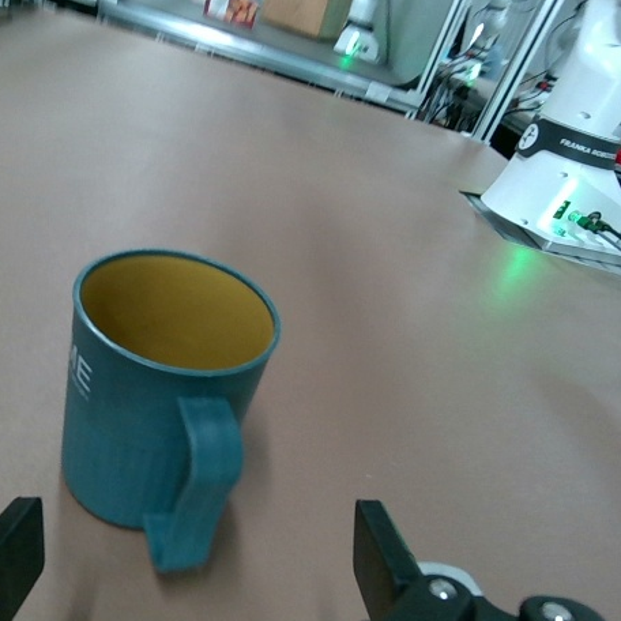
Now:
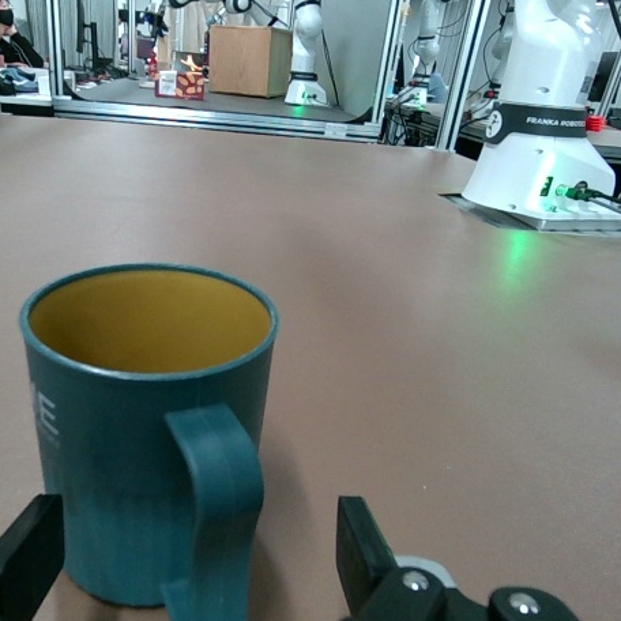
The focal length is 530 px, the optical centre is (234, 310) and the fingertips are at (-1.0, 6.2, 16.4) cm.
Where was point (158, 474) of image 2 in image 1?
[162, 437]
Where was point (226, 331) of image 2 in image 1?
[235, 324]
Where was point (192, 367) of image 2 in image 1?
[204, 361]
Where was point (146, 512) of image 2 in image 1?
[145, 461]
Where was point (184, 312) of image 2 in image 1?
[202, 299]
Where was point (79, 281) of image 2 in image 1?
[121, 259]
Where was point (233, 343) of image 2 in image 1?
[239, 342]
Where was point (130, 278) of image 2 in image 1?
[163, 261]
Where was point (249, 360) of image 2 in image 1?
[250, 368]
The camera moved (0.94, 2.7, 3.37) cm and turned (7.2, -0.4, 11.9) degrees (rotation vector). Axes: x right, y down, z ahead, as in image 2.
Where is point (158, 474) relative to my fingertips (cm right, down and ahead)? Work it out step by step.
Match in image 1: (162, 437)
Lens distortion: small
Corrected for the turn = (162, 437) rotated by (-7.2, 0.4, -11.9) degrees = (199, 522)
Parallax in y = 522 - 474 = 48 px
Pixels from centre = 522 - 310 = 212 px
Depth = (focal length * move down - pixels from centre * move ahead) / parallax = (530 * 2.7 - 212 * 3.37) / 48 = (1431 - 714.44) / 48 = 716.56 / 48 = 14.9 cm
Right of the camera = (x - centre x) * depth / focal length = (158 - 234) * 14.9 / 530 = -2.1 cm
Down from the camera = (y - centre y) * depth / focal length = (474 - 310) * 14.9 / 530 = 4.6 cm
From the fingertips = (right, down, depth) - fingertips = (-2.1, 4.6, 14.9) - (-1.0, 6.2, 16.4) = (-1.1, -1.6, -1.5) cm
Is that point where the fingertips would close? maybe
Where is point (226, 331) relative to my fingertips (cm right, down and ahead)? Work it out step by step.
Match in image 1: (235, 324)
Lens distortion: small
Corrected for the turn = (235, 324) rotated by (-7.2, 0.4, -11.9) degrees = (249, 390)
Parallax in y = 390 - 331 = 59 px
Pixels from centre = 390 - 310 = 80 px
Depth = (focal length * move down - pixels from centre * move ahead) / parallax = (530 * 2.7 - 80 * 3.37) / 59 = (1431 - 269.6) / 59 = 1161.4 / 59 = 19.7 cm
Right of the camera = (x - centre x) * depth / focal length = (226 - 234) * 19.7 / 530 = -0.3 cm
Down from the camera = (y - centre y) * depth / focal length = (331 - 310) * 19.7 / 530 = 0.8 cm
From the fingertips = (right, down, depth) - fingertips = (-0.3, 0.8, 19.7) - (-1.0, 6.2, 16.4) = (0.7, -5.4, 3.3) cm
Is that point where the fingertips would close? no
